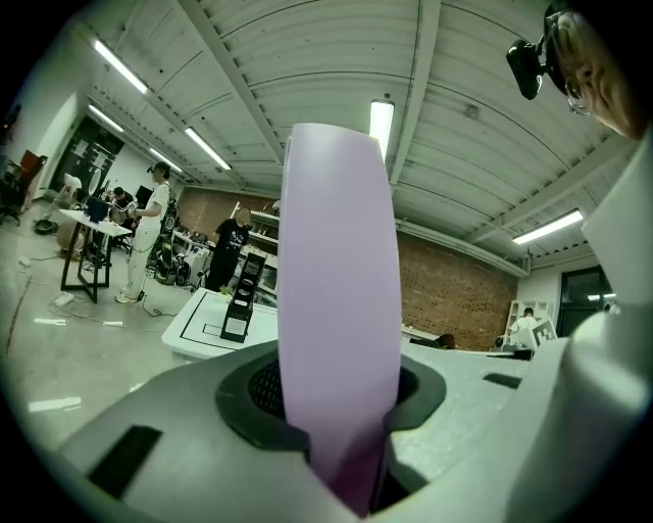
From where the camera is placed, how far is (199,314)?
547 mm

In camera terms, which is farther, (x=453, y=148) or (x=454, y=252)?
(x=454, y=252)

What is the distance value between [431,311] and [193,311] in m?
3.707

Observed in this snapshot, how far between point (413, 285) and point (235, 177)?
5.436m

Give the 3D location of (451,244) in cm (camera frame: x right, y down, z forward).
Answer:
(257.6, -32.7, 269.0)

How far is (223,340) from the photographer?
0.464 metres

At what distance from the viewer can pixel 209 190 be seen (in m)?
4.469

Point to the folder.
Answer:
(339, 297)

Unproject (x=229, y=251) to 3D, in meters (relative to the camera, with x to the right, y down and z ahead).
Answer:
(-1.445, -0.127, 2.050)

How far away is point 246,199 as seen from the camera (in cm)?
410.0

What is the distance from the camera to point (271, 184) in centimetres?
388.8

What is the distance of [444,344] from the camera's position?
1627 millimetres

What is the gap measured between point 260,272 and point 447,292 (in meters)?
3.654

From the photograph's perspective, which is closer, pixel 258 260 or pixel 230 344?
pixel 230 344

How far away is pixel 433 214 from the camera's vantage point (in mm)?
2704

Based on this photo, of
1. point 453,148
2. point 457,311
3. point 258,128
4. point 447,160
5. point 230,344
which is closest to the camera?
point 230,344

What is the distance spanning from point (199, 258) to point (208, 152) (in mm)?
2286

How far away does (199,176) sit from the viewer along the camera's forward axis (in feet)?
13.853
